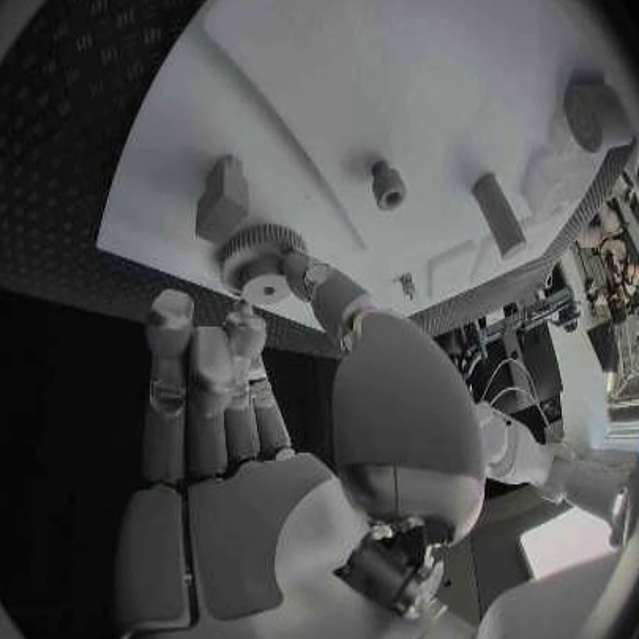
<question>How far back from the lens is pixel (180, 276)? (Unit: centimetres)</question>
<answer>I'd estimate 13.4 cm.</answer>
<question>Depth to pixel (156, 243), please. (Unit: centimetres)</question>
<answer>10.2 cm from the camera.</answer>
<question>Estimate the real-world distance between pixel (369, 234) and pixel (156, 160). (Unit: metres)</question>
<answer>Best guess: 0.120 m.</answer>
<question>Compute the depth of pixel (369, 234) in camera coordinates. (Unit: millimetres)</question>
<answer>131 mm or so.</answer>
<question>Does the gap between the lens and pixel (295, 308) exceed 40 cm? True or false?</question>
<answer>false</answer>
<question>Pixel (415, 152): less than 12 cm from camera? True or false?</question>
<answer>true</answer>
